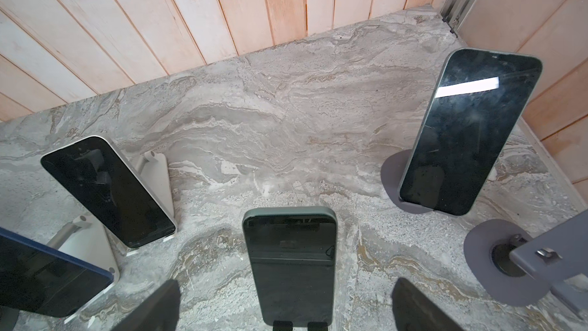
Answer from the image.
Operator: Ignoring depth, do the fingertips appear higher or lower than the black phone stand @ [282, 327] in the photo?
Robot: higher
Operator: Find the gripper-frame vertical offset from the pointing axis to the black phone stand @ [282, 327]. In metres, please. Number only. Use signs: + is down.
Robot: 0.160
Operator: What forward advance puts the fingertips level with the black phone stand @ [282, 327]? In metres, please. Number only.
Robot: 0.073
